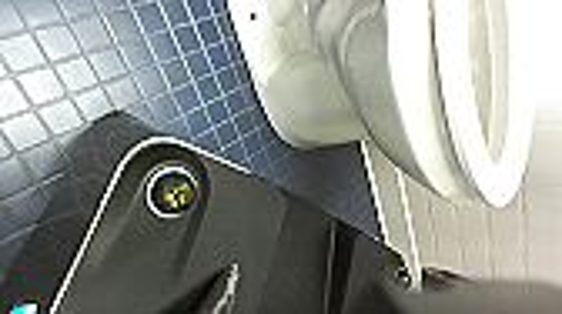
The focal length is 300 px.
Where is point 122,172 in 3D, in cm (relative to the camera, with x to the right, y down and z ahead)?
(-15.5, 0.7, 30.0)

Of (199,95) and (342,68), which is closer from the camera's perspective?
(342,68)

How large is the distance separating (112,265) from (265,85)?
0.51m

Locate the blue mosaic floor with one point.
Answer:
[168, 58]

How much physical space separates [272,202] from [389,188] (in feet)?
2.50

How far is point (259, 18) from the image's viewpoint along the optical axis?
0.66m

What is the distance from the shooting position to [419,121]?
409 mm

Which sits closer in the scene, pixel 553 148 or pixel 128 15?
pixel 128 15

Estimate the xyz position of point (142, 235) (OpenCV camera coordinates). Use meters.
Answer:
(-0.135, 0.070, 0.299)

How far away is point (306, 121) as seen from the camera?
678mm

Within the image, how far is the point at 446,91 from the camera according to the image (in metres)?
0.37

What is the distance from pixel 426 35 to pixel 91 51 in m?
0.52

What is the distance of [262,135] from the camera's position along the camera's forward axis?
73.3 centimetres

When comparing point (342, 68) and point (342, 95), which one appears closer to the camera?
point (342, 68)

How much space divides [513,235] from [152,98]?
39.06 inches

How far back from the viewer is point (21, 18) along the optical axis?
44.9 centimetres

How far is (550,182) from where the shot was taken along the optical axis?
0.71 meters

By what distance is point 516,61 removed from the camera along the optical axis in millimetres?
500
